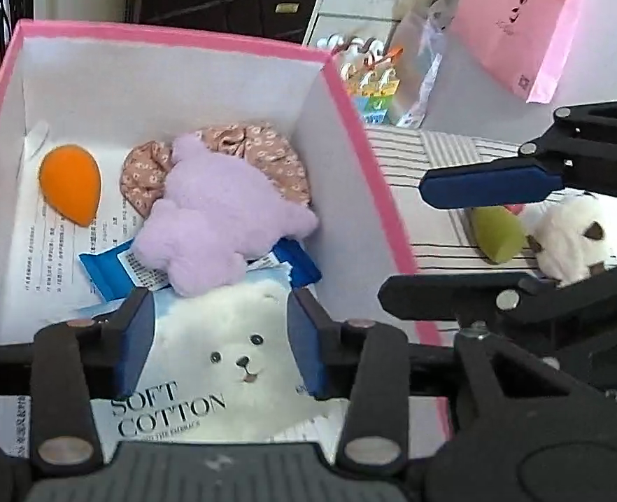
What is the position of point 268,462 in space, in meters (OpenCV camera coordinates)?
(-0.004, 0.026, 0.059)

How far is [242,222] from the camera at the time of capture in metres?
0.29

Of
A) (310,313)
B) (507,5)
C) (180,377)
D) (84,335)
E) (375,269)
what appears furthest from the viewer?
(507,5)

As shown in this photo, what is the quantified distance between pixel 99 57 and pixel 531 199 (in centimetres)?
25.5

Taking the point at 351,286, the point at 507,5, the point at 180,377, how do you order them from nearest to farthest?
1. the point at 180,377
2. the point at 351,286
3. the point at 507,5

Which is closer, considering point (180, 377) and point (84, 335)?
point (84, 335)

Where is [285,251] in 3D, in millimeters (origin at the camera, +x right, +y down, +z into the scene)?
(-15, 0, 336)

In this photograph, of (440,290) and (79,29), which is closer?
(440,290)

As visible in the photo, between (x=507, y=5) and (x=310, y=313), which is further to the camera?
(x=507, y=5)

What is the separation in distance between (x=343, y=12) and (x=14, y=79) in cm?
113.6

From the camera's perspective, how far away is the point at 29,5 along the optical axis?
708mm

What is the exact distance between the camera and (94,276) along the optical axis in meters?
0.28

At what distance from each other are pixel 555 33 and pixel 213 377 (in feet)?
3.07

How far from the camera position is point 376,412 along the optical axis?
74mm

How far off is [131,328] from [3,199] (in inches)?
7.72

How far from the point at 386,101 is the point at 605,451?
139.1cm

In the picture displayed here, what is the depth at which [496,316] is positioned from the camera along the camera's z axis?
0.489 feet

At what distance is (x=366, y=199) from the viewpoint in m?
0.29

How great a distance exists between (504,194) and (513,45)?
94.3 cm

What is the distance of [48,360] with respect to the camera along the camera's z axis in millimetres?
82

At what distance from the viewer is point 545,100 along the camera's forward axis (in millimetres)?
985

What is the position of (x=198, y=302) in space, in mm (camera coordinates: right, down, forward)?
(-58, 28, 275)

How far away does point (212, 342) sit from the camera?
26.9 centimetres
